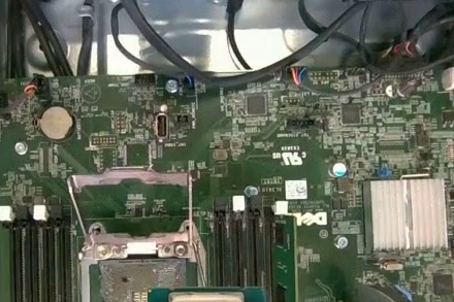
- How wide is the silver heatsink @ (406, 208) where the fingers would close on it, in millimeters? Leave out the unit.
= 46
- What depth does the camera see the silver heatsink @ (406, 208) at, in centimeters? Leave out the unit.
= 24.0
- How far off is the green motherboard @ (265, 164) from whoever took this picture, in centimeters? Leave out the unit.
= 25.1
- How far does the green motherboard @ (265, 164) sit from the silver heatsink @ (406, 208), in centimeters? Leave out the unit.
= 8.6
